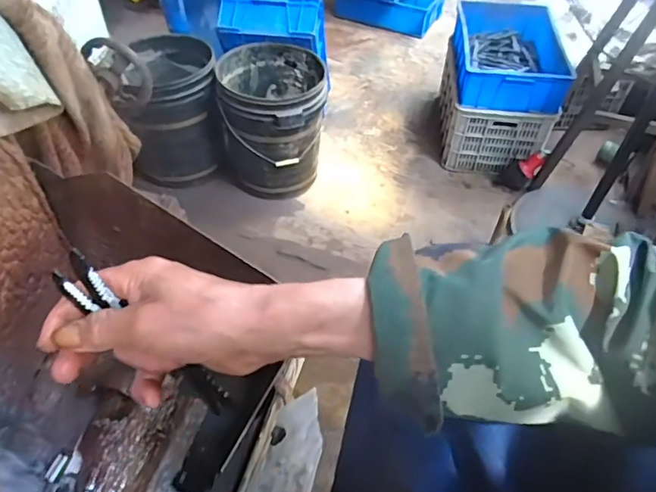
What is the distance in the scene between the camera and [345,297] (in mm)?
313

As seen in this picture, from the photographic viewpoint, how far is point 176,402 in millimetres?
431

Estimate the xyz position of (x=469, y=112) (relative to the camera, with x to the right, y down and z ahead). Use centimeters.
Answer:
(49.7, -47.0, 178.4)

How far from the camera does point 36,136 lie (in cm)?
55.4

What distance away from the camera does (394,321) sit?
0.298 meters

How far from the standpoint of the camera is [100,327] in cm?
30.3

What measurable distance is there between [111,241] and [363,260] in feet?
3.900

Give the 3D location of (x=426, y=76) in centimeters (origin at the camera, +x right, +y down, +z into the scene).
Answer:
(49.1, -84.2, 252.3)

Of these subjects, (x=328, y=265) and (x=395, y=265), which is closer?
(x=395, y=265)

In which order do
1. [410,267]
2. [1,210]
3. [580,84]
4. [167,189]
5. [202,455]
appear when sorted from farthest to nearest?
[580,84] > [167,189] > [202,455] > [1,210] > [410,267]

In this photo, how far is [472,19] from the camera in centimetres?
197.8

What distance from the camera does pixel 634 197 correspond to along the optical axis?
196.7 centimetres

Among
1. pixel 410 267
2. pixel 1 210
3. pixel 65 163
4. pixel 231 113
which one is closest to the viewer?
pixel 410 267

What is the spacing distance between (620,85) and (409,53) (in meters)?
1.018

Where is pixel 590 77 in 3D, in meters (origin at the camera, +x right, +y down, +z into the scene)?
(1.025, -0.658, 1.982)

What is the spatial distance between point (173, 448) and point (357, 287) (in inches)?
8.16

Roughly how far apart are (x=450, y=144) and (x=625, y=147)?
58.5 centimetres

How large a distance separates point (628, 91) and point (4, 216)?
2263 mm

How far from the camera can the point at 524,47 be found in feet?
6.615

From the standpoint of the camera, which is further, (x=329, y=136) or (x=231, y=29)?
(x=329, y=136)

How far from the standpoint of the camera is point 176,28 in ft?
6.717

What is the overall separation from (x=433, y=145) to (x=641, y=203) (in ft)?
2.729

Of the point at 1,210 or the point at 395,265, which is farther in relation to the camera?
the point at 1,210
